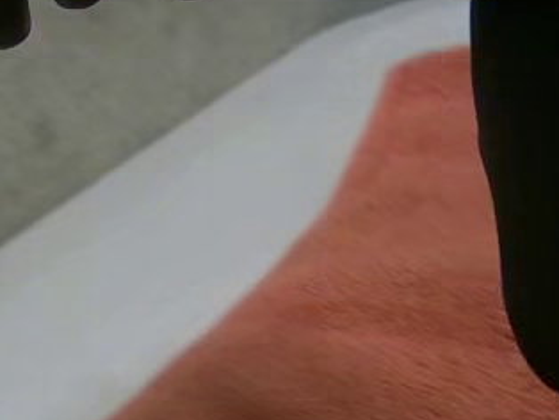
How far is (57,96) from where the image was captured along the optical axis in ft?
2.350

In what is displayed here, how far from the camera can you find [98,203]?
649mm

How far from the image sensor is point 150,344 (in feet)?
1.115

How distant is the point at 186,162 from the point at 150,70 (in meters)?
0.192

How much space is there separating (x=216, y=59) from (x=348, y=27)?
0.176 meters

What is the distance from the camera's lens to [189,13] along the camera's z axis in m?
0.832

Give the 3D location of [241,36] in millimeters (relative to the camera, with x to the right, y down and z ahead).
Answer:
(-49, -214, 885)

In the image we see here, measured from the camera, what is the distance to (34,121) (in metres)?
0.698

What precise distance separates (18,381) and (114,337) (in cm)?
5.7

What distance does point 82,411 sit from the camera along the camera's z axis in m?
0.302

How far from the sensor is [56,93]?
715 millimetres

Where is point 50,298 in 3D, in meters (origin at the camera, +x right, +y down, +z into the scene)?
(-0.155, 0.060, 0.460)

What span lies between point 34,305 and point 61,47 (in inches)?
14.04

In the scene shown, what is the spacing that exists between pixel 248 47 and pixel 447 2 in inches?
9.68

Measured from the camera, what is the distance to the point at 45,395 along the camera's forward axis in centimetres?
33.0

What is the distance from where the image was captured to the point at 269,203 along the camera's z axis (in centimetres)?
46.5

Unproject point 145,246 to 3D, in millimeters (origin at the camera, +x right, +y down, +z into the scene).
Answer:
(-94, 26, 480)
